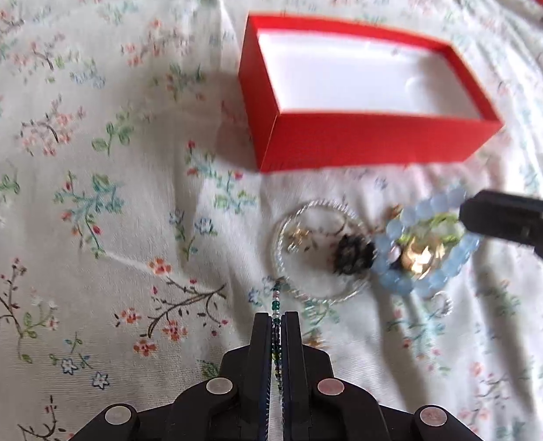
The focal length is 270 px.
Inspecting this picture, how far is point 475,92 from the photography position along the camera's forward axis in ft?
0.684

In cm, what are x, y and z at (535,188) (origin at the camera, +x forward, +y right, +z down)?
(24.4, 26.6, -3.6)

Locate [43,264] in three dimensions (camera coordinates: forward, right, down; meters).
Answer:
(0.150, -0.132, 0.024)

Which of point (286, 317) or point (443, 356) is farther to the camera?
point (443, 356)

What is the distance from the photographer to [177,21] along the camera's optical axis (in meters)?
0.231

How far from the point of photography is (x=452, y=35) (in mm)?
309

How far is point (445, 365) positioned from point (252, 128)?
0.198 m

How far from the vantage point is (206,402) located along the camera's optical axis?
6.8 centimetres

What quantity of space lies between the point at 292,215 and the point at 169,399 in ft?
0.408

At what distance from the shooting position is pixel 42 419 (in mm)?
116

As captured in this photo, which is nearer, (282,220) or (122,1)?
(282,220)

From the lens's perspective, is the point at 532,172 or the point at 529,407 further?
the point at 532,172

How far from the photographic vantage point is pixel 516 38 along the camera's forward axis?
0.339 m

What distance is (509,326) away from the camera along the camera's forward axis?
184 mm

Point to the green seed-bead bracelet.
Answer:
[277,303]

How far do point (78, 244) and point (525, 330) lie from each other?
1.035ft

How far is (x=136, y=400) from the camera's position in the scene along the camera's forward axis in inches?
5.28

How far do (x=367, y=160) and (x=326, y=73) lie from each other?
6.4 centimetres
